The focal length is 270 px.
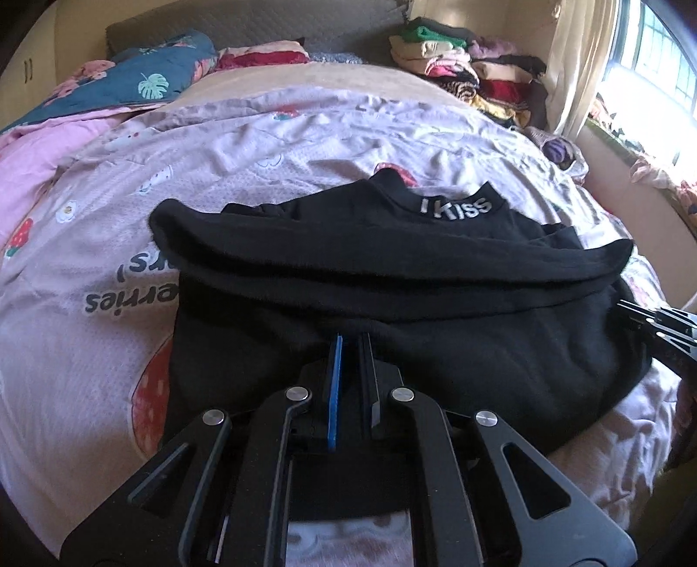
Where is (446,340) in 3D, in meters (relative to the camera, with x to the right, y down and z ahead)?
(0.054, 0.034, 0.137)

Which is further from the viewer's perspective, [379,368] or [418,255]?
[418,255]

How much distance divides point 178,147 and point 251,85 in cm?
56.4

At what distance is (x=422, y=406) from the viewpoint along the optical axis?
69mm

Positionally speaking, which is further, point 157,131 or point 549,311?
point 157,131

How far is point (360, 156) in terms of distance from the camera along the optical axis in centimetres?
30.0

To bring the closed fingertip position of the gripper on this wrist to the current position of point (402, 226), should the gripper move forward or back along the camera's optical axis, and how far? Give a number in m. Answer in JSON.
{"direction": "forward", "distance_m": 0.082}

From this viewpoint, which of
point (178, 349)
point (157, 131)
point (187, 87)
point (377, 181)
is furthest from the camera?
point (187, 87)

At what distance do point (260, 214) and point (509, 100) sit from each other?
179.9 cm

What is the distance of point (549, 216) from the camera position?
0.982 feet

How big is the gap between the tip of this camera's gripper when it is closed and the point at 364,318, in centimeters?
1.7

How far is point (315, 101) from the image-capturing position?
0.415 m

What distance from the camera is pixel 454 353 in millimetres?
132

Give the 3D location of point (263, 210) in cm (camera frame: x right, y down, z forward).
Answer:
(-6.4, -5.1, 19.3)

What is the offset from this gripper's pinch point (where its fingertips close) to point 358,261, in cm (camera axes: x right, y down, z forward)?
(0.6, -4.3, 0.5)

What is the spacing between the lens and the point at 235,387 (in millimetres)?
110

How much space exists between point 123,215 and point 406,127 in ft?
1.495

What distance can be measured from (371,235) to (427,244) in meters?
0.034

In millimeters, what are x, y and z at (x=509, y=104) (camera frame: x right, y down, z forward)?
(1018, -1089, 1193)

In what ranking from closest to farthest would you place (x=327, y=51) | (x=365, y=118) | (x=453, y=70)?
(x=365, y=118) < (x=453, y=70) < (x=327, y=51)

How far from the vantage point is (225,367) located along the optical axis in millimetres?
116

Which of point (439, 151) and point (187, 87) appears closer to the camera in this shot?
point (439, 151)

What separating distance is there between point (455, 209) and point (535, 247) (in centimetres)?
8.8

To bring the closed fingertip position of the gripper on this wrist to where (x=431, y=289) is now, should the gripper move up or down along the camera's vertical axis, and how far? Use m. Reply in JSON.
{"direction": "up", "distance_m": 0.028}

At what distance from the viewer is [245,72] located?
0.869m

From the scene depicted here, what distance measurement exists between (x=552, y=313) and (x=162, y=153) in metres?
0.484

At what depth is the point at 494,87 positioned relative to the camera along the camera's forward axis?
111.2cm
